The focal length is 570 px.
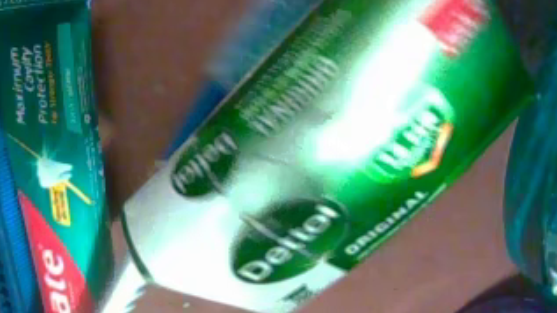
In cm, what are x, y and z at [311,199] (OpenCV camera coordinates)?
(0.6, 0.9, 11.4)

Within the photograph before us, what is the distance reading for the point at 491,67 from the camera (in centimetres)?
11.2

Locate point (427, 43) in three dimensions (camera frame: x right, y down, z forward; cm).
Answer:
(2.7, -2.1, 10.9)

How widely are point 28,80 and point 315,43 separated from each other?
3.04 inches

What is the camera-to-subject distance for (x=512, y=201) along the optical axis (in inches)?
5.79

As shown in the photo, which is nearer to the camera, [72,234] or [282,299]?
[282,299]

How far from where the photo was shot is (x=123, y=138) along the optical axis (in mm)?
157

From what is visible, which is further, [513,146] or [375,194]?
[513,146]

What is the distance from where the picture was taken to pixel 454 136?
114 mm

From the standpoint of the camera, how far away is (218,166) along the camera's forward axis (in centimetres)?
11.7

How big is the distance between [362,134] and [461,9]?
2.9cm

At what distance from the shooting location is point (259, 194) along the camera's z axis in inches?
4.53

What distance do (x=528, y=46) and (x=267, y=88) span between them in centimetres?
7.4

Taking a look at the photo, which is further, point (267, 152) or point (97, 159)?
point (97, 159)

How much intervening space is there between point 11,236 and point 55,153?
0.093 feet

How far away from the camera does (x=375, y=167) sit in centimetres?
11.3

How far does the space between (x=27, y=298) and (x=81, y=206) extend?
3.4cm

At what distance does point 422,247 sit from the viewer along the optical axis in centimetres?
16.7

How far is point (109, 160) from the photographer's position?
0.521ft

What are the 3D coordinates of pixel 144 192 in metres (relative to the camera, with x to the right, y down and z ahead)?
(-0.030, 0.008, 0.127)

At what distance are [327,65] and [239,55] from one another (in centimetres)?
4.5
